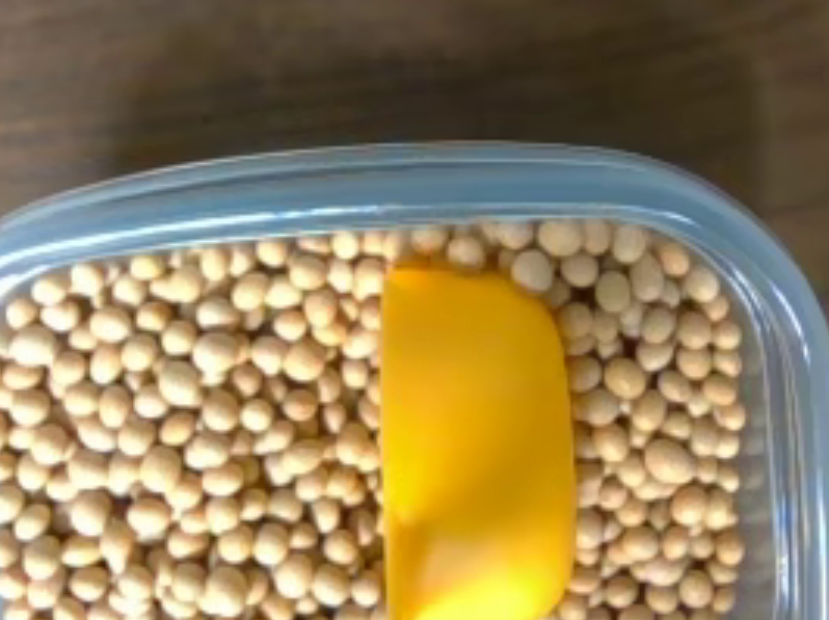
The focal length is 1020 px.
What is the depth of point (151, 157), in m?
0.231
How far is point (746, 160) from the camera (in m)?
0.228
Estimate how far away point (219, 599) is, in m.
0.180
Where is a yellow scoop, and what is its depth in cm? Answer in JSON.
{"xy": [475, 447], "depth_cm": 16.4}
